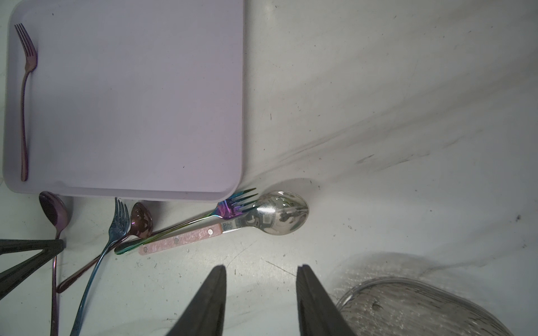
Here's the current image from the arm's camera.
Scanning the image like a line of Arabic text, which would you come to first, the rainbow fork seen at (x=233, y=204) or the blue fork seen at (x=117, y=221)? Answer in JSON.
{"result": "the rainbow fork"}
To bring the rainbow fork seen at (x=233, y=204) toward the rose-coloured spoon seen at (x=142, y=219), should the gripper drag it leftward in the image? Answer in JSON.
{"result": "yes"}
In a horizontally flipped copy of this image, which side of the blue fork seen at (x=117, y=221) would the pink handle seen at (x=280, y=212) be on, left or right? Answer in JSON.
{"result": "left"}
To move the lilac tray seen at (x=146, y=116) closer to the middle of the picture, which way would it have to go, left or right? Answer in JSON.
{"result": "right"}
